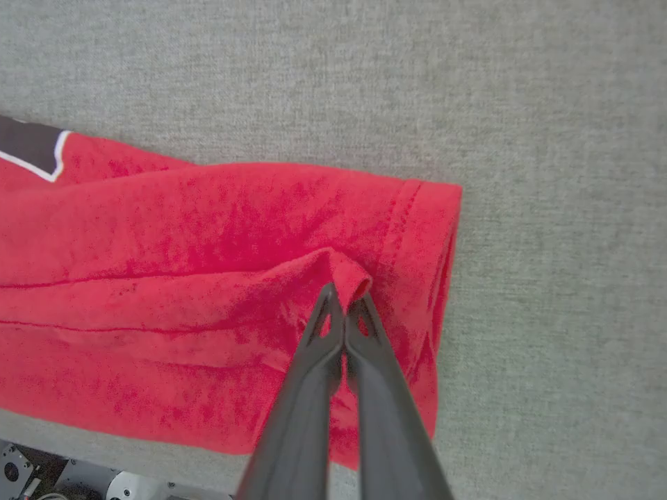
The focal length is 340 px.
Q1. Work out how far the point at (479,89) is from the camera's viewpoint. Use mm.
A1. 110 millimetres.

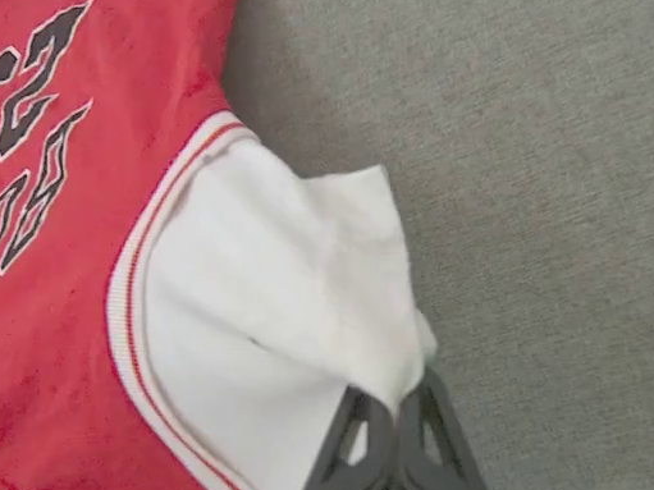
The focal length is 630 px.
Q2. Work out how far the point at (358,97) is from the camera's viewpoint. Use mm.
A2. 234 millimetres.

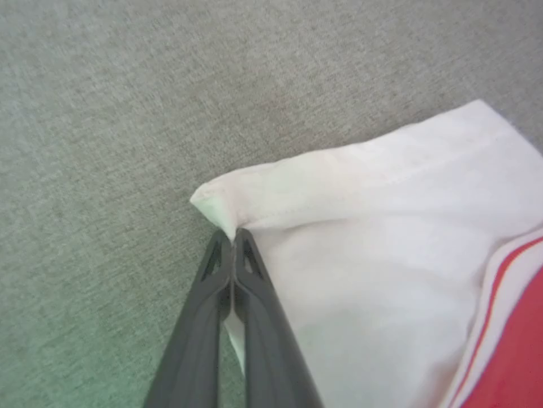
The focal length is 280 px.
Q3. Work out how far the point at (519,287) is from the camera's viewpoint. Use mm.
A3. 123 millimetres.

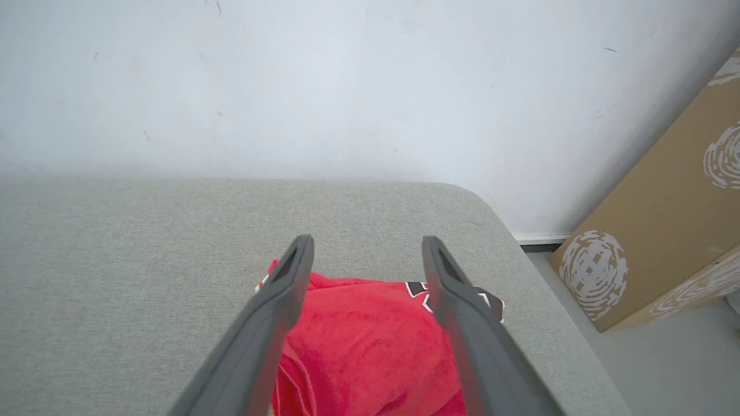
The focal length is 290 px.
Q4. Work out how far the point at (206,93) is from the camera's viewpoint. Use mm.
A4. 444 millimetres.

